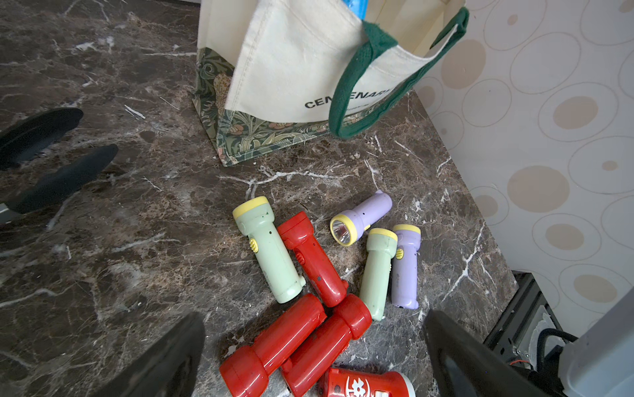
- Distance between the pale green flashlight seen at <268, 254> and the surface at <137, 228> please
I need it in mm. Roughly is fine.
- approx. 146 mm
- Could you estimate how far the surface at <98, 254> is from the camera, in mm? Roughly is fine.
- approx. 223 mm
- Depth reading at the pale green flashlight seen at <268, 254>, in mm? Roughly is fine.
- approx. 261 mm
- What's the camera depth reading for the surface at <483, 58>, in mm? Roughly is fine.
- approx. 533 mm
